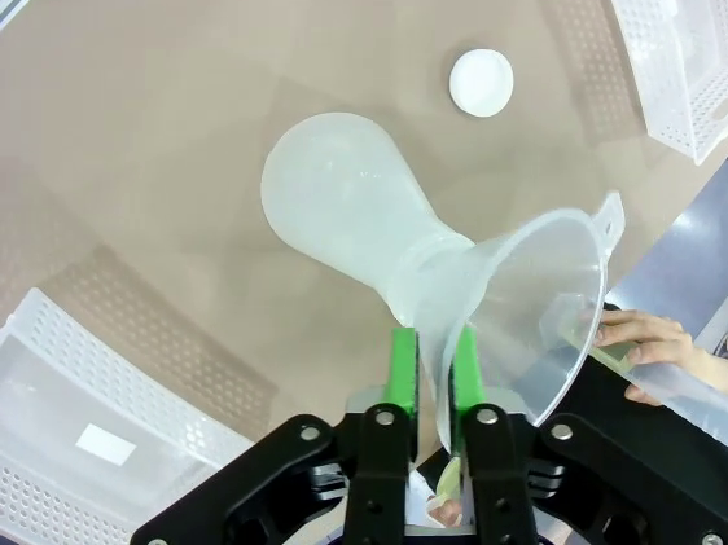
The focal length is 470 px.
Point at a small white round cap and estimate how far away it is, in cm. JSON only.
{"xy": [479, 82], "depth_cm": 35.4}
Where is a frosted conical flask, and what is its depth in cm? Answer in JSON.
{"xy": [340, 194], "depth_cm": 24.8}
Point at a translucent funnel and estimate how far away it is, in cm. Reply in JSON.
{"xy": [544, 299], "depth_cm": 18.1}
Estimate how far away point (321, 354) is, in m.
0.393
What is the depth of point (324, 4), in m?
0.282
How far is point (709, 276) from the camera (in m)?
2.805
